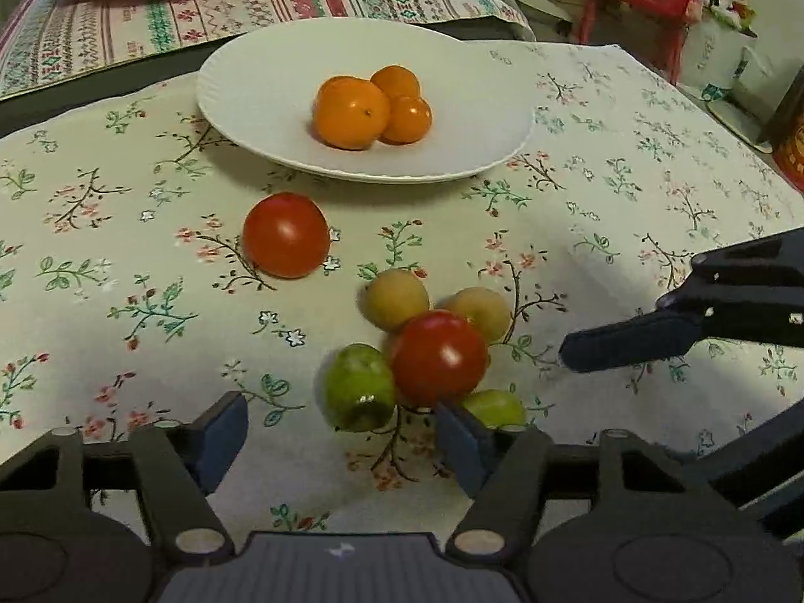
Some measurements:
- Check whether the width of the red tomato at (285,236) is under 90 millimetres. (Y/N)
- Y
